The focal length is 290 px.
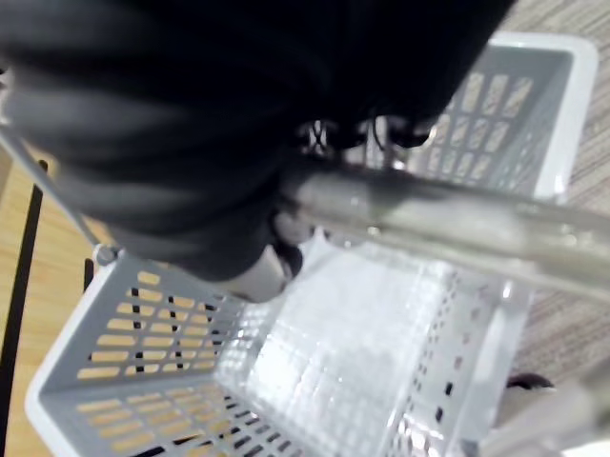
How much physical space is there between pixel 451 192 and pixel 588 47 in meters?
0.174

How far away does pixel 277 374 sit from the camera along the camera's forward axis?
14.30 inches

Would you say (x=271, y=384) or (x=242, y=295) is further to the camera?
(x=271, y=384)

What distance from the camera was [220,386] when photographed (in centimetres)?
37.3

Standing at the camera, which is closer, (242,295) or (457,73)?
(457,73)

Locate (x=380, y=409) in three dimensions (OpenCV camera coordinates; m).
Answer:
(0.091, 0.185, 0.312)

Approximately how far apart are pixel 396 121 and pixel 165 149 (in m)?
0.067

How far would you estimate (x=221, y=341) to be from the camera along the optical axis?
37.9cm

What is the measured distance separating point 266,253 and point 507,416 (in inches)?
7.25

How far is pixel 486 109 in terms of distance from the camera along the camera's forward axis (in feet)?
0.727

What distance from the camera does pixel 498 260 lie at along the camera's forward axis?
0.063m

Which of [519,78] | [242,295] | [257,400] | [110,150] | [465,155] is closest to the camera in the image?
[110,150]

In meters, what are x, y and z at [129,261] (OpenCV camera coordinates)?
(-0.143, 0.018, 0.245)

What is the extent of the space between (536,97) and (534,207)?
0.612 feet

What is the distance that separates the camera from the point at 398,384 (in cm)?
31.4

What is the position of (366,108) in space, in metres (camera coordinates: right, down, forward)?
(0.018, -0.035, 0.076)

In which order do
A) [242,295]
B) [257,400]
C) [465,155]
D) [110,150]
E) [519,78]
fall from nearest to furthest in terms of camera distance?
1. [110,150]
2. [242,295]
3. [519,78]
4. [465,155]
5. [257,400]

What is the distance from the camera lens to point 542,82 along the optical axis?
176mm

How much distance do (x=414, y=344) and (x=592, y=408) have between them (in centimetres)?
22.8

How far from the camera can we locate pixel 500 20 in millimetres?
54

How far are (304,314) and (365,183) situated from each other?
321mm

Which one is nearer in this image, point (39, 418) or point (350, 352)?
point (39, 418)

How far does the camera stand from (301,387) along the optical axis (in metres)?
0.349
